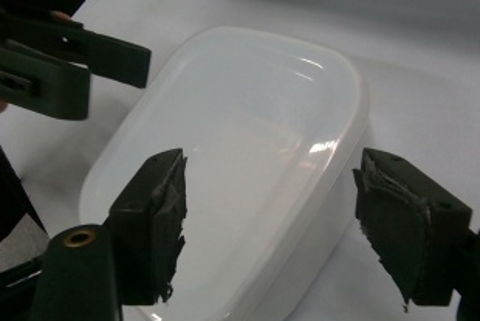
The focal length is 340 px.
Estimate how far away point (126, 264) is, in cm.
7.0
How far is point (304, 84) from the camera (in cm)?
13.0
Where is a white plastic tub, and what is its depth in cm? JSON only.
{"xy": [254, 100], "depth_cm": 14.0}
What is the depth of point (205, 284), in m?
0.117
